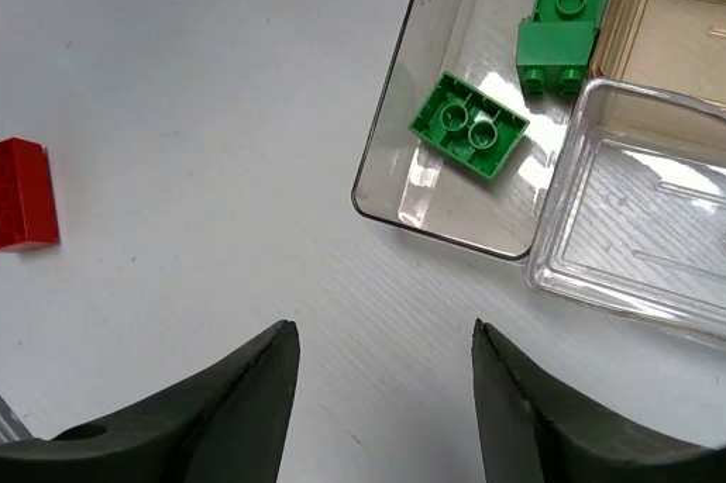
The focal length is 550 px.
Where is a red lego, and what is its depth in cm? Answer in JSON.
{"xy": [14, 171], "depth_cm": 32.4}
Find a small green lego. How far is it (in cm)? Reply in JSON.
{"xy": [556, 41], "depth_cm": 23.4}
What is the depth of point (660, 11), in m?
0.253
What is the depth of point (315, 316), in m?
0.296
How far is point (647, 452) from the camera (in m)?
0.065
